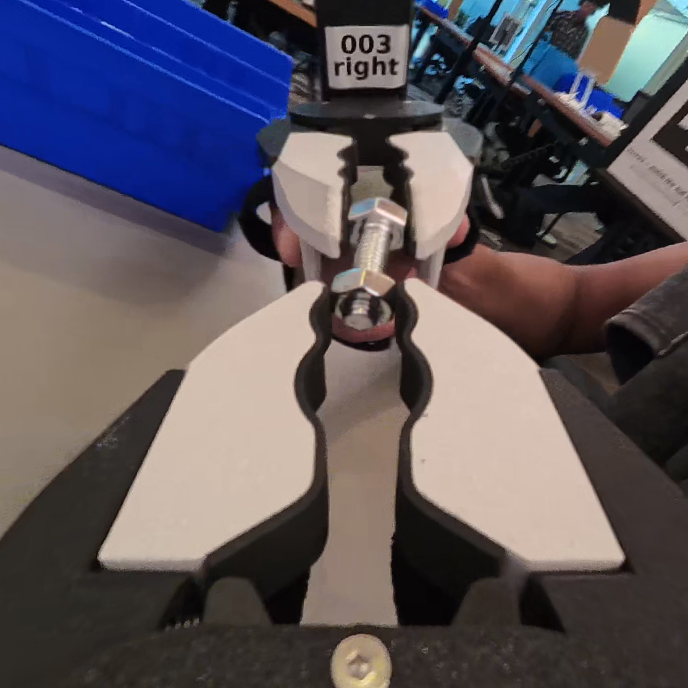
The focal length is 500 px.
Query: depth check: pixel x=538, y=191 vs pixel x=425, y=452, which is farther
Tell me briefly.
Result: Pixel x=538, y=191, by depth.
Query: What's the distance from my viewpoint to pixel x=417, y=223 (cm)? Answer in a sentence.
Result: The camera is 14.0 cm from pixel x=417, y=223.
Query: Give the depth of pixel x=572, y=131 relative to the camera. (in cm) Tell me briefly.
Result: About 214.6 cm from the camera.
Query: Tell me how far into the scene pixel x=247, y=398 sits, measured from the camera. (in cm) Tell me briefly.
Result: Approximately 8.9 cm.
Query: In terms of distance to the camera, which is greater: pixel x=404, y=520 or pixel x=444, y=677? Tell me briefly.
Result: Pixel x=404, y=520.
